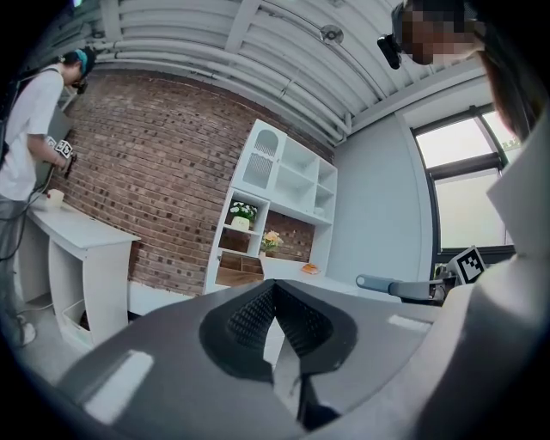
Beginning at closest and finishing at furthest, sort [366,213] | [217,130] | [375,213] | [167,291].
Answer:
1. [167,291]
2. [217,130]
3. [375,213]
4. [366,213]

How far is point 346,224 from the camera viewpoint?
146.2cm

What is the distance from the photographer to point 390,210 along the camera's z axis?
41.21 inches

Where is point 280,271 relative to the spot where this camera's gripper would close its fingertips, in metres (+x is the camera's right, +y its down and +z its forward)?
(0.041, 0.374, 0.863)

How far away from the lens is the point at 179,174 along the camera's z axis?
0.917 metres

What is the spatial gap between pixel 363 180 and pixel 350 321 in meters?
1.786

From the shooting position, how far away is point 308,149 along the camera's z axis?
1.172m

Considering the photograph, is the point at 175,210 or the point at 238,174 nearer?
the point at 238,174

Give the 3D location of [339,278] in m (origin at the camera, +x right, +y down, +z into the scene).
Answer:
(0.752, 0.704, 1.340)

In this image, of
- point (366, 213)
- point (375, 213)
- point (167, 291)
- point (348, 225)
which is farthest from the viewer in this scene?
point (348, 225)

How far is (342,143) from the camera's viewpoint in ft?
5.914

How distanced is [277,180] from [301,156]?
368 mm

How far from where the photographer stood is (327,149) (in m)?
1.852

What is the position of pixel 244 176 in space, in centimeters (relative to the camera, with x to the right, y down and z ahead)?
(-20.5, -28.3, 85.6)

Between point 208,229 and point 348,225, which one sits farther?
point 348,225

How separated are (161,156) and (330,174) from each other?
67.46 inches

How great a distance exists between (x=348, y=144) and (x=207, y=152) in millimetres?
1954

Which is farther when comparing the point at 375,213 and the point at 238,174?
the point at 375,213

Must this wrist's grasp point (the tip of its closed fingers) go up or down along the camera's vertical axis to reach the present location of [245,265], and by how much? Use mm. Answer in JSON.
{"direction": "down", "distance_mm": 156}

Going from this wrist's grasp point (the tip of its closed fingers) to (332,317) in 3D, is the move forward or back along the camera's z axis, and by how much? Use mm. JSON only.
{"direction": "back", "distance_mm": 64}

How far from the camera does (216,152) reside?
1.077 m

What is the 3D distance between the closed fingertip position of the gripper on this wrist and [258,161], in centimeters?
93.8

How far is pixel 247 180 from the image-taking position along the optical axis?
0.862 m

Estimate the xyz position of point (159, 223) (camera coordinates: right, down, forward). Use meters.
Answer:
(-0.907, 0.042, 0.827)

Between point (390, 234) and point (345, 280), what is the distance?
0.691 metres

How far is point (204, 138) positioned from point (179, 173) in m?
0.407

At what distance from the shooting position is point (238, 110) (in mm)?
1198
